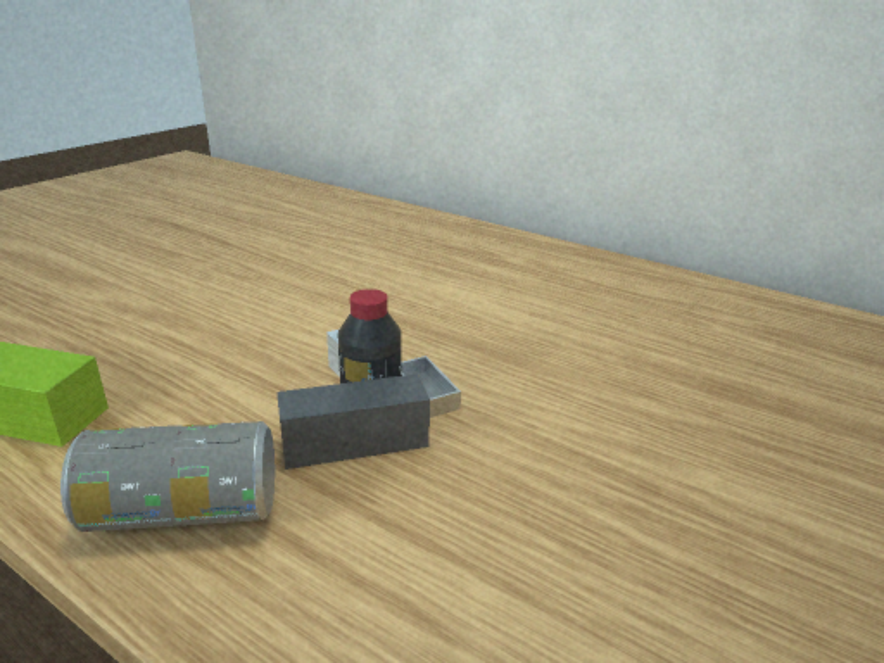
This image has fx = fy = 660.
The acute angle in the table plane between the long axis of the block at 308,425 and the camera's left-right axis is 16 deg.
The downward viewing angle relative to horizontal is 29 deg.
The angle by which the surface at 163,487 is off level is 63 deg.
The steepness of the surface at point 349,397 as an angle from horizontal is 0 deg.
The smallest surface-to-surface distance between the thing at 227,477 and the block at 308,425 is 1.0 cm.
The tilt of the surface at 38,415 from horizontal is 90 deg.
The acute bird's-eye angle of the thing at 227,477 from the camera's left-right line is 7 deg.
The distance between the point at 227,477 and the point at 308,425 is 8.3 cm.
